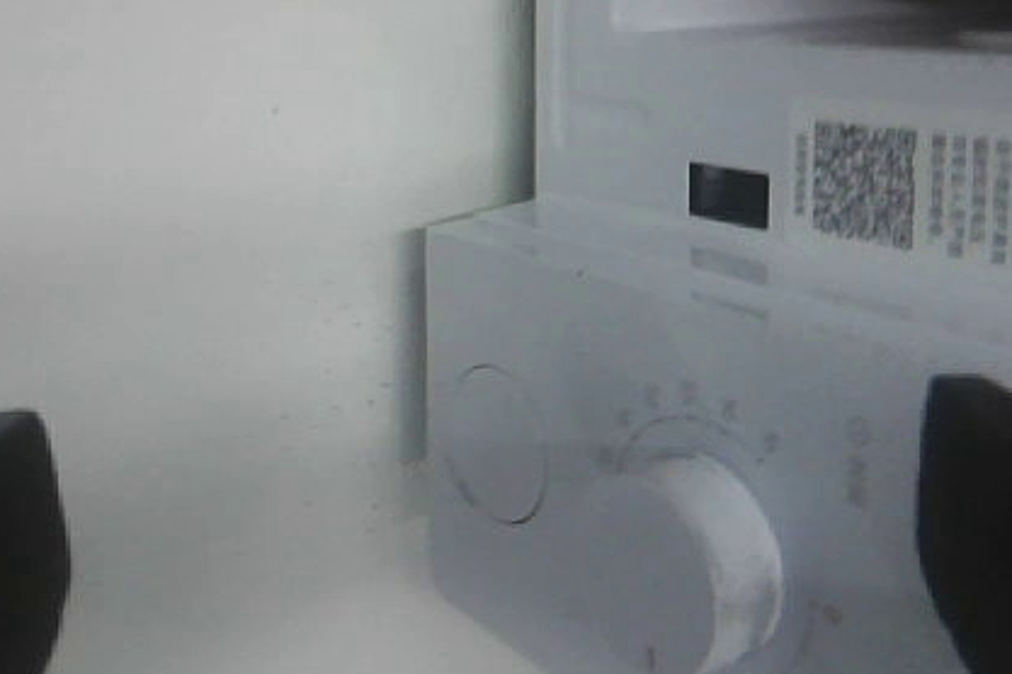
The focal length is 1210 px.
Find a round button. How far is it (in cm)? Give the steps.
Pixel: (491, 437)
Edges: (472, 371), (517, 522)
Size in pixels = √((517 - 472)² + (522 - 371)²) = 158 px
Actual size ≈ 3.2 cm
Distance = focal length · actual size / size in pixels = 1210 · 3.2 / 158 = 24.5 cm
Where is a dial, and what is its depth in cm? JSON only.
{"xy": [680, 556], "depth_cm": 20.7}
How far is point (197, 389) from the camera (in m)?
0.271
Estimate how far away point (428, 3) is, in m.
0.291
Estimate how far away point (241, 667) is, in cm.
29.1
